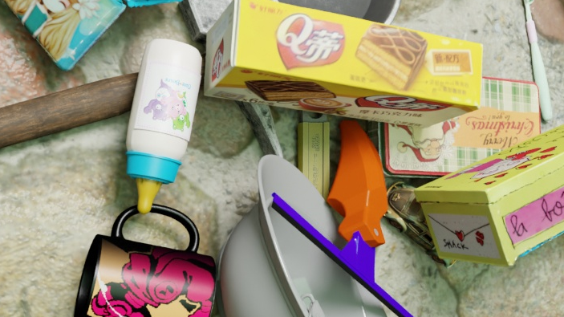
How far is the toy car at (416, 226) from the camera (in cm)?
77.6
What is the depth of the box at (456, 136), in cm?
79.8
